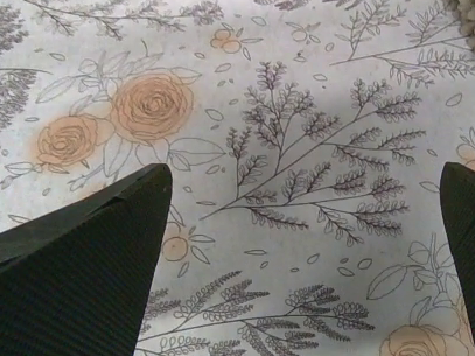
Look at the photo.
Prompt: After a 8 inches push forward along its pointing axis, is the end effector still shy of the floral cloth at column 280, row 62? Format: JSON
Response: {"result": false}

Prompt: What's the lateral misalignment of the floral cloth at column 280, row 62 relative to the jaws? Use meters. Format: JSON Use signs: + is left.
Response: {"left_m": 0.012}

